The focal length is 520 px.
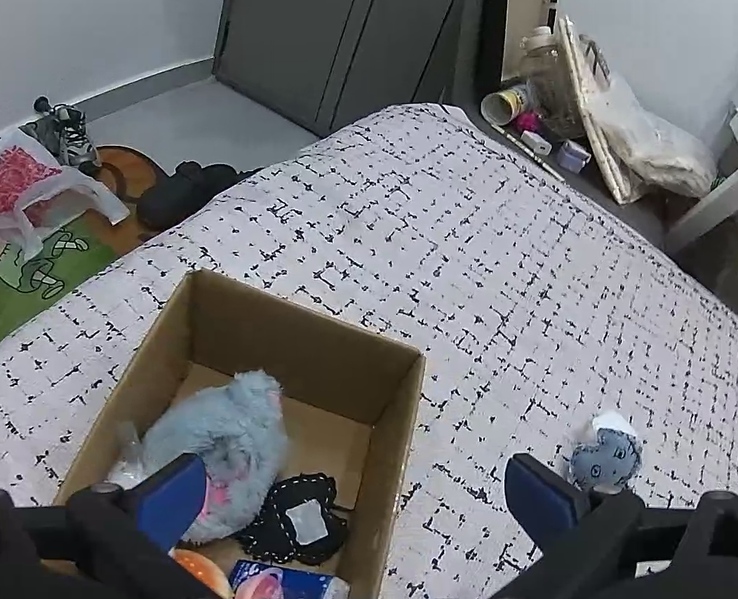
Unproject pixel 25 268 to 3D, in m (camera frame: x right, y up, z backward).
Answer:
(-0.662, 0.071, -0.856)

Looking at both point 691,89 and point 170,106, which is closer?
point 691,89

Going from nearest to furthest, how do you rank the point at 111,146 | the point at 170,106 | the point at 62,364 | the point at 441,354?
the point at 62,364
the point at 441,354
the point at 111,146
the point at 170,106

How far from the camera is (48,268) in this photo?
87.3 centimetres

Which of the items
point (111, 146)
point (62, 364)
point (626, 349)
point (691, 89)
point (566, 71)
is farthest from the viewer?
point (111, 146)

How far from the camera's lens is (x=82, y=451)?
0.206m

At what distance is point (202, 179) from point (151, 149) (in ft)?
0.859

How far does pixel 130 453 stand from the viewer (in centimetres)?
24.2

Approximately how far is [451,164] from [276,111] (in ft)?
3.392

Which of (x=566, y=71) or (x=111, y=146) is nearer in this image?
(x=566, y=71)

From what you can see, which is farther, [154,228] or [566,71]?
[154,228]

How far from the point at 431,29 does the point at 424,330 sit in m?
0.995

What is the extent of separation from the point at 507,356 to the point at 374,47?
1073mm

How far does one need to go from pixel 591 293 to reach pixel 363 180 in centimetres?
28.0

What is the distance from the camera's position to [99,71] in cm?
116.5

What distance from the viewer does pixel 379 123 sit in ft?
2.159

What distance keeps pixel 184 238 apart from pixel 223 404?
0.650 ft

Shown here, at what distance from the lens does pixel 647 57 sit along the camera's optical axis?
91.4cm

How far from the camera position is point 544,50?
0.836 metres

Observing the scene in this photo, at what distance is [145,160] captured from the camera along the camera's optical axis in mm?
1172

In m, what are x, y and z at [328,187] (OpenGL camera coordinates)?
(-0.040, 0.114, -0.523)

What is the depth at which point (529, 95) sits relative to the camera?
2.903 feet

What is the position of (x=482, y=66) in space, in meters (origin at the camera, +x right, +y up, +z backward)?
(0.193, 0.397, -0.814)
